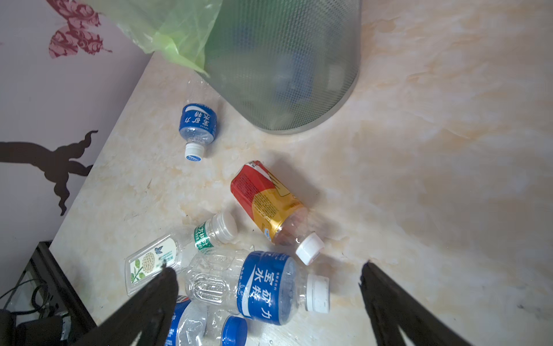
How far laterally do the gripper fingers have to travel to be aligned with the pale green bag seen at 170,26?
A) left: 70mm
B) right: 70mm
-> A
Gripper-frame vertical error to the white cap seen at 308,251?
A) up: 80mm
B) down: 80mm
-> B
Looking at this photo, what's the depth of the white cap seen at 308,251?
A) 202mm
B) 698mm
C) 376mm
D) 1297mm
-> A
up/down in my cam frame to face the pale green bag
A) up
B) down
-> A
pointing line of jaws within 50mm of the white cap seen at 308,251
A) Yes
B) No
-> B
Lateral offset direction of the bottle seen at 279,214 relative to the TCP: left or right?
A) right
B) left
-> A
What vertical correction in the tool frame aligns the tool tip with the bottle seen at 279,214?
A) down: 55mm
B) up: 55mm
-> A
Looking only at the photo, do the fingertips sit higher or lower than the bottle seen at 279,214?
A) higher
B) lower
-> B
